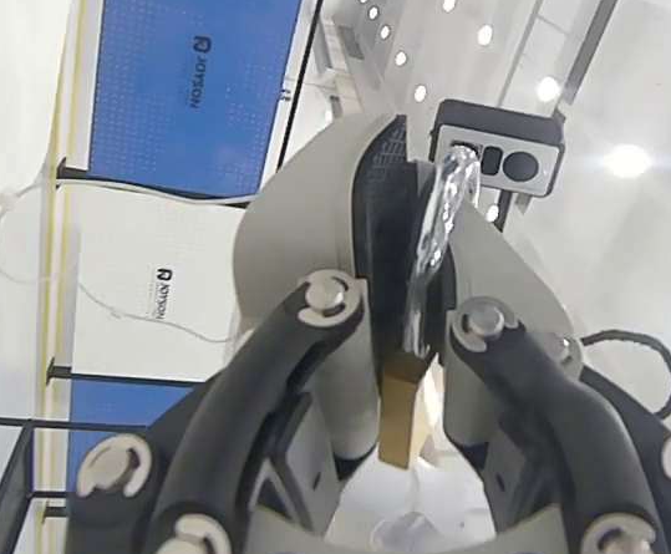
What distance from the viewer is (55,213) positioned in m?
3.648

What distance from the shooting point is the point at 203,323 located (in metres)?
4.191

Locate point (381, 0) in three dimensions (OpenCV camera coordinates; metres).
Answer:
(0.989, -6.293, 12.877)

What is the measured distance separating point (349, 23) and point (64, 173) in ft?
37.058

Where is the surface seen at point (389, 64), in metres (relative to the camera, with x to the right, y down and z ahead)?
(1.152, -4.720, 12.785)

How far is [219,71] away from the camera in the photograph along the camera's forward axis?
3.062 metres

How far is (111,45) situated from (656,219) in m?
7.167

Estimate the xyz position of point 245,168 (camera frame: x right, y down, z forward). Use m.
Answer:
(-0.508, -0.614, 3.429)

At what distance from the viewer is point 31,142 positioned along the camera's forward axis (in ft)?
1.806

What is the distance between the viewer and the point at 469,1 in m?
11.138

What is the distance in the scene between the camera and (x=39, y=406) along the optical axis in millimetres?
4172

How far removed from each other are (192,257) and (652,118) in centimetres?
675.4

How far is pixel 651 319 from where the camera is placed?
7.744m

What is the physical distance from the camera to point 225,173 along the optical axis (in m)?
3.437

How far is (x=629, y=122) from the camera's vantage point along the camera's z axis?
25.974ft

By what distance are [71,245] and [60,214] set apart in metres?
0.231
